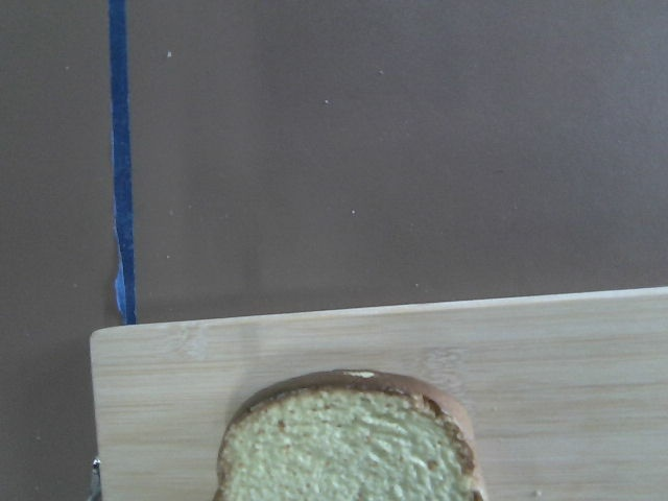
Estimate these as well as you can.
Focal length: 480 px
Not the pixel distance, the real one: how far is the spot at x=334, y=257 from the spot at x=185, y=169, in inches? It's about 3.4 in.
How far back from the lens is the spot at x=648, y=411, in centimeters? It's 18.8 cm away.
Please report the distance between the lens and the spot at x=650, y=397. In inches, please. Estimated at 7.4 in.
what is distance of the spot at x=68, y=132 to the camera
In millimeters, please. Depth: 246 mm.
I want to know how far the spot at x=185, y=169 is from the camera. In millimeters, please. That's 236 mm.
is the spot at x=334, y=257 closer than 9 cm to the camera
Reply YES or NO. NO
